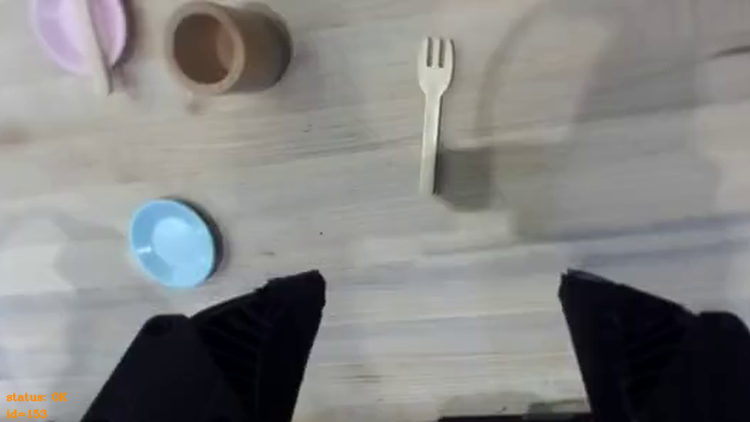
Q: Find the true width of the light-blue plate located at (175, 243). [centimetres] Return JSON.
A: {"estimate_cm": 8.2}
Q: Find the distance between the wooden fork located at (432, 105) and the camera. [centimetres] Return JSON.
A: {"estimate_cm": 37.7}
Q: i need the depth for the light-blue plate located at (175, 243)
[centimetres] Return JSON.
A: {"estimate_cm": 44.9}
